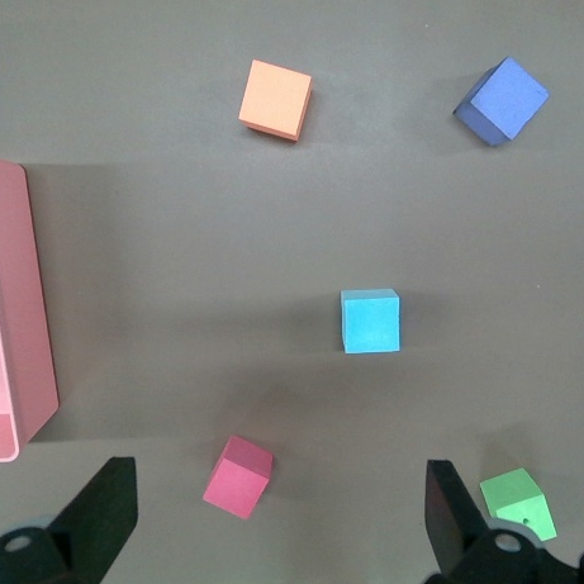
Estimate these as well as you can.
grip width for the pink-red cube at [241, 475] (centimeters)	6
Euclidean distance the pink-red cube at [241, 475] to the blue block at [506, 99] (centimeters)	49
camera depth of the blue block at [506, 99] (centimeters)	49
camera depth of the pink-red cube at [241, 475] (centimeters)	56
